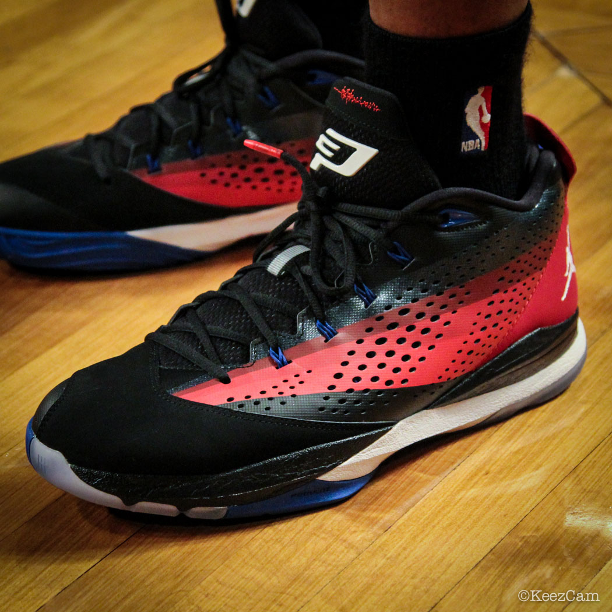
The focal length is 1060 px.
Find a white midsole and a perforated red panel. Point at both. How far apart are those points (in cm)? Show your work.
White midsole: at (461, 413), depth ~ 57.2 cm
Perforated red panel: at (408, 337), depth ~ 54.3 cm
Gap in the image plane ~ 5.2 cm
Depth gap = 57.2 - 54.3 = 2.9 cm
Distance = sqrt(gap in the image plane**2 + depth gap**2) = sqrt(5.2**2 + 2.9**2) = 6.0 cm
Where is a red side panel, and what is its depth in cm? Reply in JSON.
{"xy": [234, 178], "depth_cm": 71.3}
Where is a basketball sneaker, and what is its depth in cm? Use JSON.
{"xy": [334, 336], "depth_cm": 53.9}
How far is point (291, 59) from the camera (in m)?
0.684
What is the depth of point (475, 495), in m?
0.557
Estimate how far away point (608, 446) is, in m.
0.573
